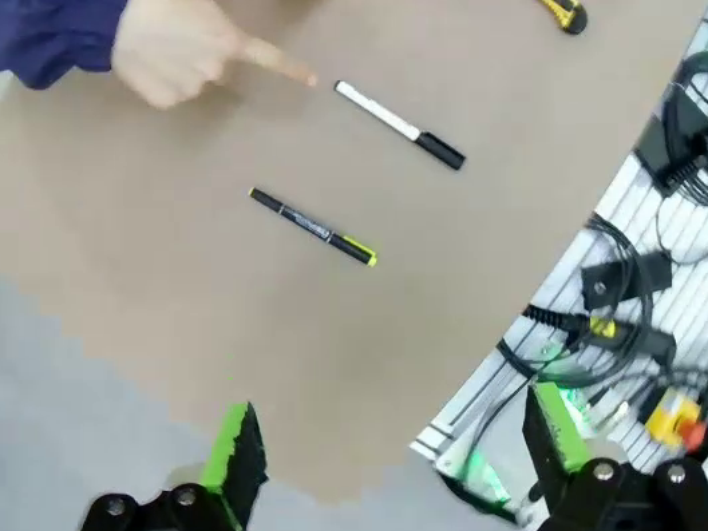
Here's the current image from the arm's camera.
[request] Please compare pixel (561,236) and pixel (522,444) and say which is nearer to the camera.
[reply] pixel (561,236)
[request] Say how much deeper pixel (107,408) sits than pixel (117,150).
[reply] 101.0cm
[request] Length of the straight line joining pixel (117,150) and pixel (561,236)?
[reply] 45.1cm
